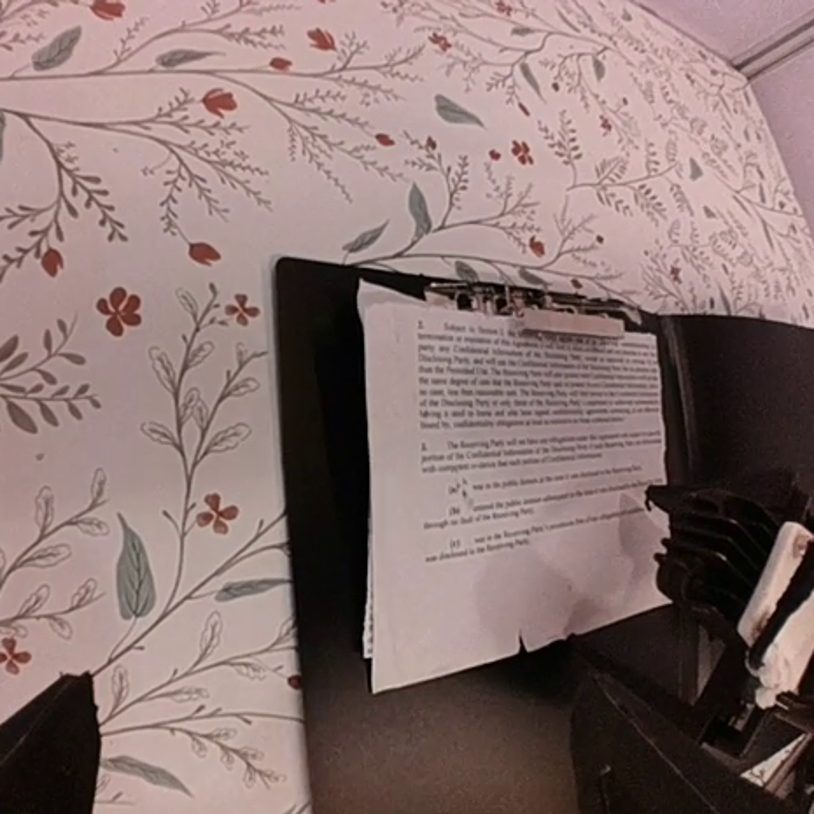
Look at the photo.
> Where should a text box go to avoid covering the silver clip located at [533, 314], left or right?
left
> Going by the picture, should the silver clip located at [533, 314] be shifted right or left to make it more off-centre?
right
